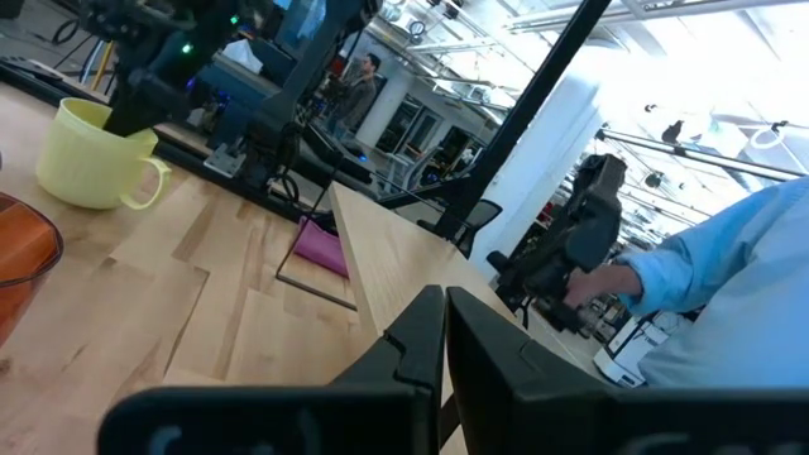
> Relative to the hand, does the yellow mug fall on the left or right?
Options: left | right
left
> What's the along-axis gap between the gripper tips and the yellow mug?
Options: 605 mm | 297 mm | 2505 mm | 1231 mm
297 mm
